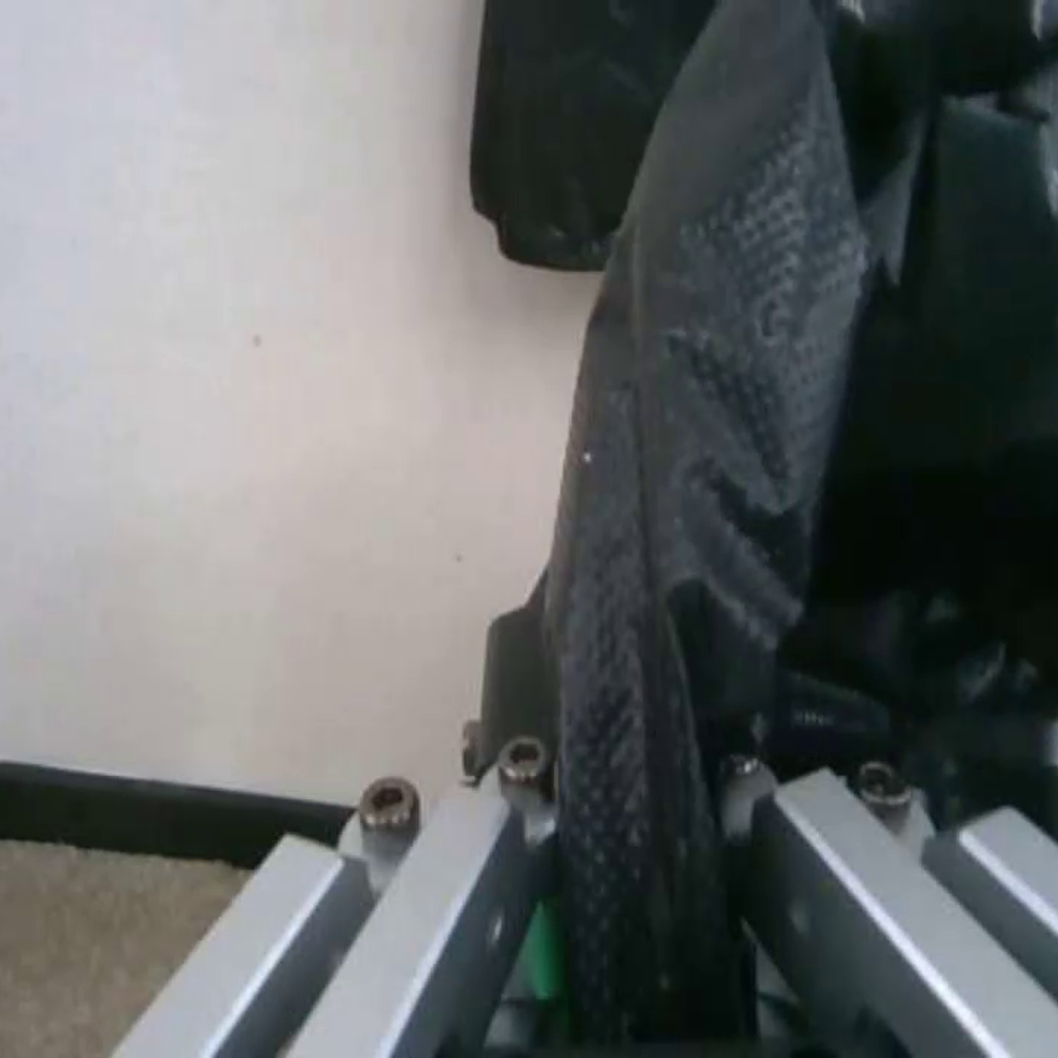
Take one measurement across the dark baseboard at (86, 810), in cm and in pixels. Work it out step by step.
Real size ≈ 5.2 cm
Edge pixels: (82, 846), (91, 775)
Apparent size = sqrt((91 - 82)^2 + (846 - 775)^2) = 72 px
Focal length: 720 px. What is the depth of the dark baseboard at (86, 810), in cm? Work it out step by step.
Distance = focal length * real size / apparent size = 720 * 5.2 / 72 = 52.0 cm
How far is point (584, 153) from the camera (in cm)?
35.2
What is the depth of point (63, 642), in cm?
48.1
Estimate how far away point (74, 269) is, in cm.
37.3
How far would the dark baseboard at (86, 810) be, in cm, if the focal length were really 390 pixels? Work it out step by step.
Distance = focal length * real size / apparent size = 390 * 5.2 / 72 = 28.2 cm
